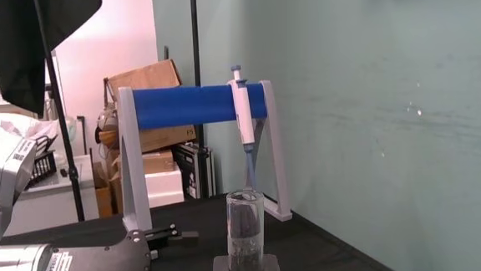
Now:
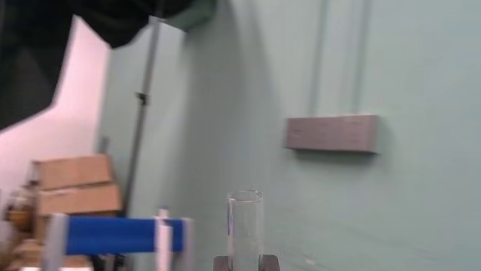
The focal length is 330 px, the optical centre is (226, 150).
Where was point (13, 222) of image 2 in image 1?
[104, 142]
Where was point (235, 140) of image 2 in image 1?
out of view
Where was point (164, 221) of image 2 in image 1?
[238, 83]
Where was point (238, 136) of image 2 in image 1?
out of view
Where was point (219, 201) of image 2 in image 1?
[295, 74]
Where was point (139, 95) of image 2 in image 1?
out of view
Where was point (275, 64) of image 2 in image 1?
out of view
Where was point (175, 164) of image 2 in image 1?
[241, 49]
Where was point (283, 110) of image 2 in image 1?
out of view
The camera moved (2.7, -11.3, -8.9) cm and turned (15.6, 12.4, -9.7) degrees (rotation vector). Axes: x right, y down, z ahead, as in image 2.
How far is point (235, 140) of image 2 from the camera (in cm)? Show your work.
Same point in image 1: out of view, so can't triangulate
Depth ≈ 118.9 cm
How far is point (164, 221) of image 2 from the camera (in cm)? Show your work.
Same point in image 1: (238, 83)
Lens distortion: small
With the camera's turn undone = (238, 83) rotated by (-15.6, -12.4, 9.7) degrees = (170, 170)
Shift in y = 170 - 221 = -51 px
Pixels from centre = 170 - 150 = 20 px
Depth = (focal length · move down - pixels from centre · move ahead) / shift = (330 · (-11.3) - 20 · (-8.9)) / (-51) = (-3729 - (-178)) / (-51) = -3551 / (-51) = 69.6 cm
